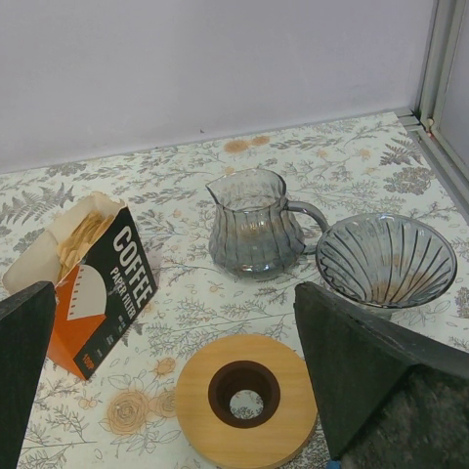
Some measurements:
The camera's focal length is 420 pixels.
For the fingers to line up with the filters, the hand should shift 10 cm to the left.
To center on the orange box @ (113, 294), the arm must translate left.
